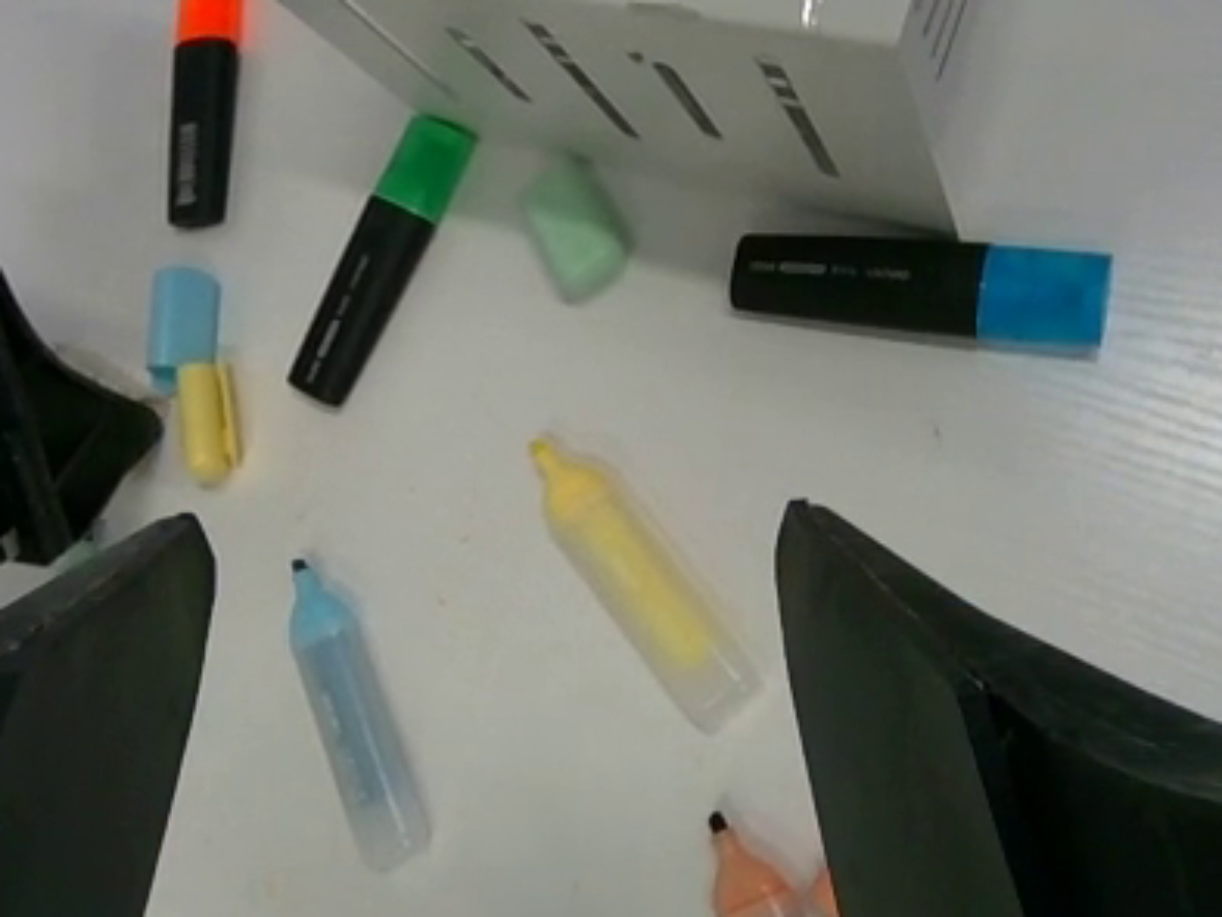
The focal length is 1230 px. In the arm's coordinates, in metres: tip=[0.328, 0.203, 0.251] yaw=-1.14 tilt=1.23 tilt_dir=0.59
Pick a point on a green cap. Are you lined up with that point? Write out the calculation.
Green cap: at (421, 175)
Spot straight below the gripper: (853, 677)
Error right in the picture ≈ -0.126 m
Error up in the picture ≈ 0.172 m
Picture right, in the arm's axes = (cos(yaw), sin(yaw)) = (cos(-1.14), sin(-1.14)) = (0.418, -0.909)
Picture up, in the arm's axes = (-sin(yaw), cos(yaw)) = (0.909, 0.418)
Move = error right × picture right + error up × picture up = -0.126 × (0.418, -0.909) + 0.172 × (0.909, 0.418) = (0.104, 0.186) m
Target = tip + move = (0.328, 0.203) + (0.104, 0.186) = (0.432, 0.389) m
Distance to move = √(0.104² + 0.186²) = 0.213 m
Lined up (within 0.02 m)? 0.213 ≥ 0.02, so no
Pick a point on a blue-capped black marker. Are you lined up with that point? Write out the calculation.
Blue-capped black marker: at (996, 293)
Spot straight below the gripper: (853, 677)
Error right in the picture ≈ 0.052 m
Error up in the picture ≈ 0.098 m
Picture right, in the arm's axes = (cos(yaw), sin(yaw)) = (cos(-1.14), sin(-1.14)) = (0.418, -0.909)
Picture up, in the arm's axes = (-sin(yaw), cos(yaw)) = (0.909, 0.418)
Move = error right × picture right + error up × picture up = 0.052 × (0.418, -0.909) + 0.098 × (0.909, 0.418) = (0.111, -0.006) m
Target = tip + move = (0.328, 0.203) + (0.111, -0.006) = (0.439, 0.197) m
Distance to move = √(0.111² + (-0.006)²) = 0.111 m
Lined up (within 0.02 m)? 0.111 ≥ 0.02, so no
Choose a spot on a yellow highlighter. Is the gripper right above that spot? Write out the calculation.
Yellow highlighter: at (614, 548)
Spot straight below the gripper: (853, 677)
Error right in the picture ≈ -0.064 m
Error up in the picture ≈ 0.039 m
Picture right, in the arm's axes = (cos(yaw), sin(yaw)) = (cos(-1.14), sin(-1.14)) = (0.418, -0.909)
Picture up, in the arm's axes = (-sin(yaw), cos(yaw)) = (0.909, 0.418)
Move = error right × picture right + error up × picture up = -0.064 × (0.418, -0.909) + 0.039 × (0.909, 0.418) = (0.009, 0.074) m
Target = tip + move = (0.328, 0.203) + (0.009, 0.074) = (0.337, 0.277) m
Distance to move = √(0.009² + 0.074²) = 0.075 m
Lined up (within 0.02 m)? 0.075 ≥ 0.02, so no
